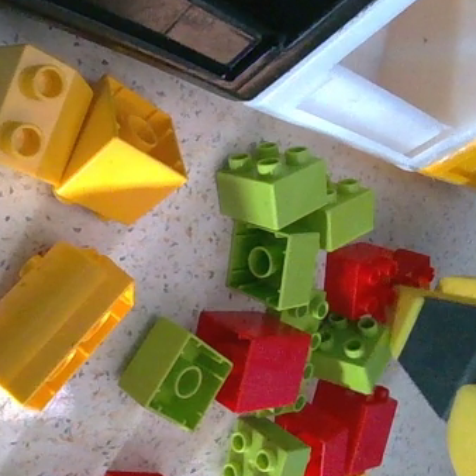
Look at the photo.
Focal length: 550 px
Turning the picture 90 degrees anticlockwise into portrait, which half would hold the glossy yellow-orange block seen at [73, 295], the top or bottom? bottom
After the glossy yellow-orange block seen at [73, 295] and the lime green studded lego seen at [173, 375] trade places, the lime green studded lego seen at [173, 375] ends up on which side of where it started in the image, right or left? left
